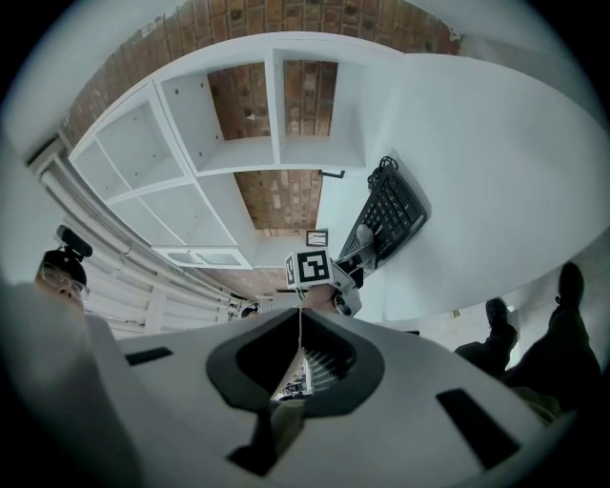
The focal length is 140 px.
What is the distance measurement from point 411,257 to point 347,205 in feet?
1.259

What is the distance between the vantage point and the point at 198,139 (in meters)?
0.317

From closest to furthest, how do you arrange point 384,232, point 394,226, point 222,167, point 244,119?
point 394,226, point 384,232, point 222,167, point 244,119

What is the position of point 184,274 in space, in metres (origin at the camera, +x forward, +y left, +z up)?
(1.655, 1.619, -0.450)

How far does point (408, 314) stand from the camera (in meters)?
0.220

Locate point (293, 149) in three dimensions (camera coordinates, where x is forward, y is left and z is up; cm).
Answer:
(39.9, 2.7, 28.3)

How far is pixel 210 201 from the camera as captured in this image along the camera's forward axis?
1.477 ft

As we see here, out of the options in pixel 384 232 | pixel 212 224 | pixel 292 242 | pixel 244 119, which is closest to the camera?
pixel 384 232

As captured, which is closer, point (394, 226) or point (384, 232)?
point (394, 226)

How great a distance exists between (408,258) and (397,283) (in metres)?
0.061

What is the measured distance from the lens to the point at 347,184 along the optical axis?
1.817 ft

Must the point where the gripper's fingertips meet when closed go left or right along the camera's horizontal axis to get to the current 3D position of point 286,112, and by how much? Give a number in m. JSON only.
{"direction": "left", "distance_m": 0.053}

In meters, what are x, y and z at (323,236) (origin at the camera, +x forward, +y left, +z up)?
(0.974, -0.147, 0.031)

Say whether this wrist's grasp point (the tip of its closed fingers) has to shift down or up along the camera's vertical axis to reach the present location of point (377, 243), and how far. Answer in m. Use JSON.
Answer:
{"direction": "up", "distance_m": 0.048}

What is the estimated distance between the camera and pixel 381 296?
0.318 m

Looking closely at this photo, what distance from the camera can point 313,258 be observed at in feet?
0.825

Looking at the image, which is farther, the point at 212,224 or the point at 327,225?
the point at 327,225

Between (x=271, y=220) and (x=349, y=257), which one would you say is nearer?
(x=349, y=257)

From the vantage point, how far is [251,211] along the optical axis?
3.053 feet

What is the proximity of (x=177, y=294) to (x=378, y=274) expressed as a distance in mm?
2267

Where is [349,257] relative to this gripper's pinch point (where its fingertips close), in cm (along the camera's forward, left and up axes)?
(17.1, -10.1, 2.1)

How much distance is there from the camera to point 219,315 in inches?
119.65

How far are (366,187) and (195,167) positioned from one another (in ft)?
1.618

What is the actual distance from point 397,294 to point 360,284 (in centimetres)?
8.5

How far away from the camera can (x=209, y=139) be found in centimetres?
36.5

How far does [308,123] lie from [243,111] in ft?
0.862

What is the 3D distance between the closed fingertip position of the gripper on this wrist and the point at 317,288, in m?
0.169
